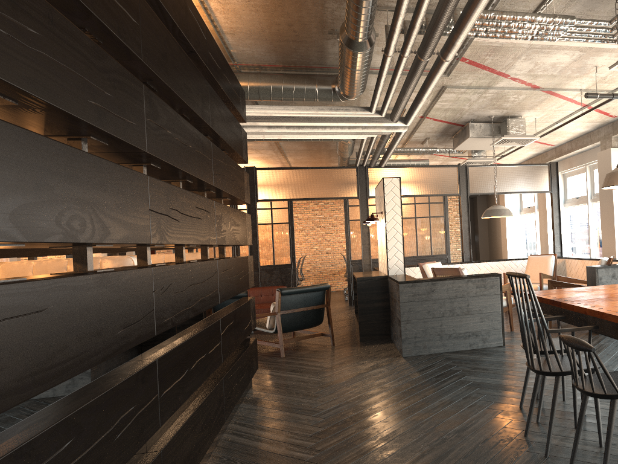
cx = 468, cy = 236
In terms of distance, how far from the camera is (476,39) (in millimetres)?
4689

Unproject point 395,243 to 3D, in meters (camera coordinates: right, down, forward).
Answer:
(-0.97, 0.08, 6.62)

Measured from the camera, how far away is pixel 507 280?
8490mm

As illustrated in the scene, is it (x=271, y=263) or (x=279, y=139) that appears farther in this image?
(x=271, y=263)

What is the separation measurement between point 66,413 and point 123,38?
1372 millimetres

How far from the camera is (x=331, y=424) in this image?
3.52 meters

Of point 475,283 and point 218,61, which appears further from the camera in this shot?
point 475,283

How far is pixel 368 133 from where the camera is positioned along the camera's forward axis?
664 cm

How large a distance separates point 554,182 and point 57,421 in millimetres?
9755

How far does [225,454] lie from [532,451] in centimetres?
189

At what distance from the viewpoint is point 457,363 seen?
16.6ft

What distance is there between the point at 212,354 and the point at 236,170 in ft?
5.58

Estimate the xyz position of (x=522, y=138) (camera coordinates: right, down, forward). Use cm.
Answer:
(81, -148, 758)

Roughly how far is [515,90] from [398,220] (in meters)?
2.26

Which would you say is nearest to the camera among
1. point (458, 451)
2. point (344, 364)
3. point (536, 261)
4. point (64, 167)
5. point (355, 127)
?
point (64, 167)

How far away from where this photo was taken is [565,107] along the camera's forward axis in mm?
7377

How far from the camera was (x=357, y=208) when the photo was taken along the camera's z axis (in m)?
10.5

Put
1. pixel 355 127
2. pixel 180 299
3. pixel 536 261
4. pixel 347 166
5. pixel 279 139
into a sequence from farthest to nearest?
pixel 347 166 > pixel 536 261 > pixel 279 139 > pixel 355 127 > pixel 180 299

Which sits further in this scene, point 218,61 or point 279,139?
point 279,139

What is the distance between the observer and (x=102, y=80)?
1.73 m

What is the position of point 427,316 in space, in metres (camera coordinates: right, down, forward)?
(-0.44, 0.87, 5.53)

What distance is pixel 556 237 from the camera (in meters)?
10.5

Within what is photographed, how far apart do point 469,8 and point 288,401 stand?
329 cm
